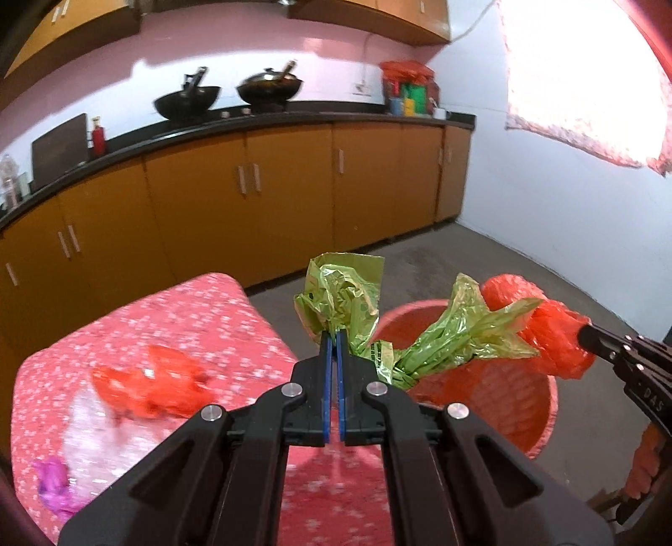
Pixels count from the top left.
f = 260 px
Q1. Please report the distance between the lens and the spot at pixel column 114, row 256. I need it in mm.
A1. 698 millimeters

Q2. i need the depth for the spot at pixel column 512, row 258
I need it in mm.
A2. 1449 millimeters

Q3. What is the distance between the camera and the spot at pixel column 204, row 187 (mm)?
A3. 809 millimeters

Q4. how far between the spot at pixel column 261, row 200 and the spot at pixel column 512, row 258
I need it in mm.
A4. 1563 millimeters

Q5. quick q: the spot at pixel column 180, row 79 farther from cam than the spot at pixel column 510, row 363?
A5. Yep

Q6. distance camera the spot at pixel column 261, row 200
I need it in mm.
A6. 963 millimeters

